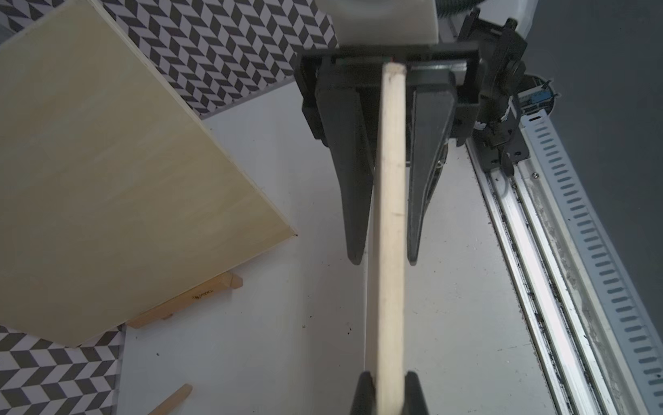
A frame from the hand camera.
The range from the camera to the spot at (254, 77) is 717 mm.
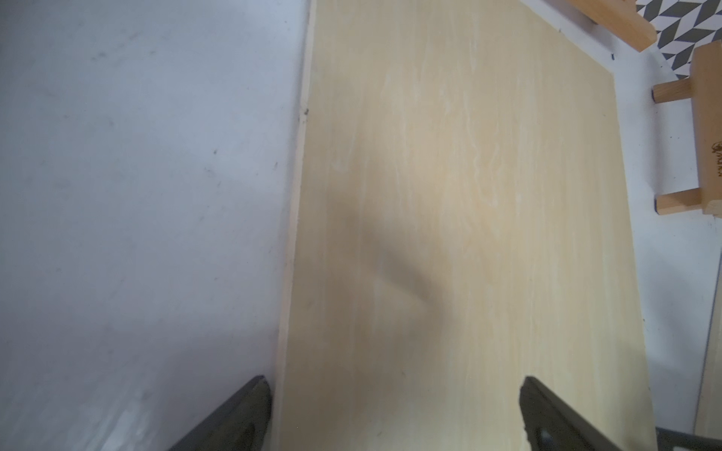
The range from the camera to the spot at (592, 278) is 205 mm.
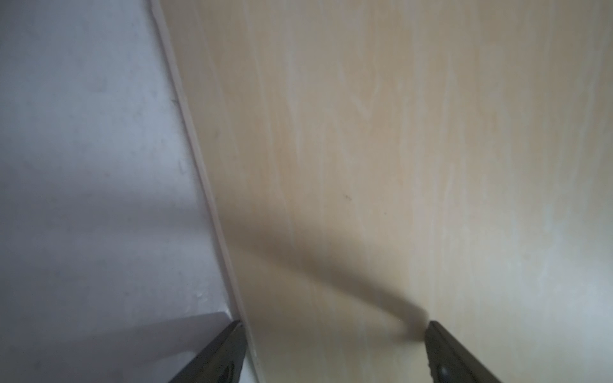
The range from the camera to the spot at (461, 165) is 86 mm.
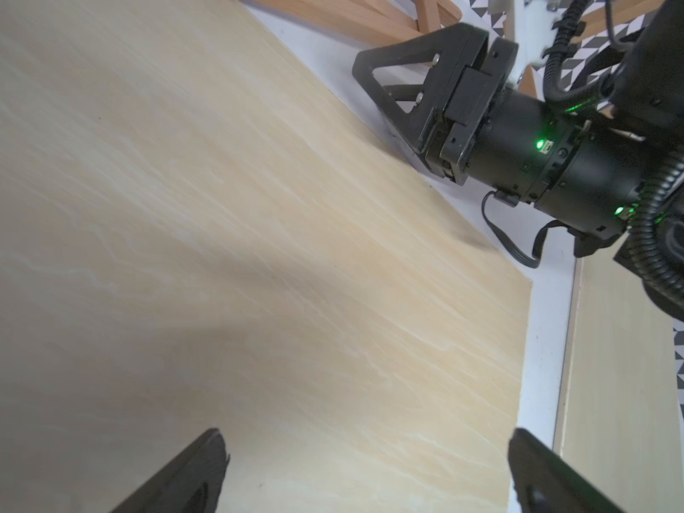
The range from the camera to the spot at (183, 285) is 158 mm.
